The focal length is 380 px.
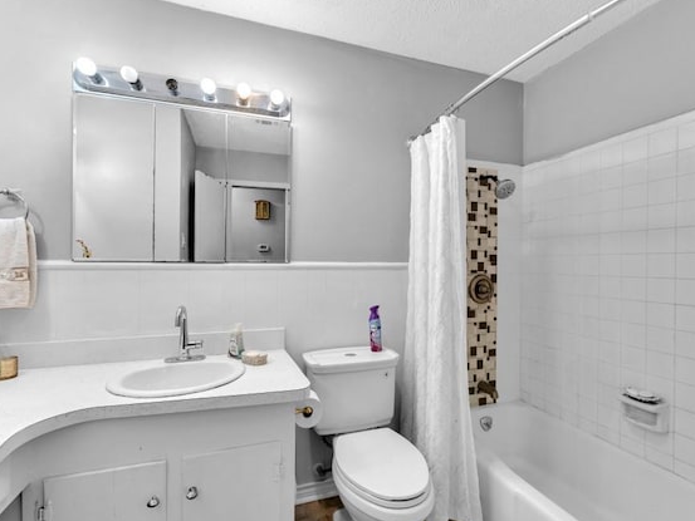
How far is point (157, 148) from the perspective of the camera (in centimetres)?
172

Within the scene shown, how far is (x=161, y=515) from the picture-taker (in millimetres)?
1251

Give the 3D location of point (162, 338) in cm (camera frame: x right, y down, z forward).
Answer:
(-82, 35, 172)

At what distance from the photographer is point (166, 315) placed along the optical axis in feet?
5.69

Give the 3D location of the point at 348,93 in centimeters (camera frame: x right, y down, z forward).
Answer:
(1, -89, 205)

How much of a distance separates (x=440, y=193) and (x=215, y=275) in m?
1.09

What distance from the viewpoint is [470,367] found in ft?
7.55

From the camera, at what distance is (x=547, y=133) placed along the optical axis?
2296 mm

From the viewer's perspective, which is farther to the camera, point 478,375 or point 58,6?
point 478,375

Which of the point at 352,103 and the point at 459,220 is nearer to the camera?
the point at 459,220

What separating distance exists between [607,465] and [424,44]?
2316 millimetres

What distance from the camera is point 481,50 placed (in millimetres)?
2087

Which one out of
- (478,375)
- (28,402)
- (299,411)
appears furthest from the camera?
(478,375)

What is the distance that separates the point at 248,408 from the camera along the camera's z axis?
133 centimetres

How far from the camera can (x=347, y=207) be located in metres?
2.05

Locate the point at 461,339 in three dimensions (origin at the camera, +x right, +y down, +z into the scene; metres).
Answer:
(0.49, 0.34, 1.63)

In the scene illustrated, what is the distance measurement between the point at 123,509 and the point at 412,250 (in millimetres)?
1505

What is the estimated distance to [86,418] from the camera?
1.16m

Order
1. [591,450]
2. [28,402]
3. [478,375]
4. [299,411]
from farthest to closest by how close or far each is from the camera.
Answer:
[478,375] > [591,450] > [299,411] > [28,402]

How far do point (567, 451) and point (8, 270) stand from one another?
2.71m

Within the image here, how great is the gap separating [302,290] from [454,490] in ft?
3.71

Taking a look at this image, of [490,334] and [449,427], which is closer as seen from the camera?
[449,427]

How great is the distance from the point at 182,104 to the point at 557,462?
2.64 meters
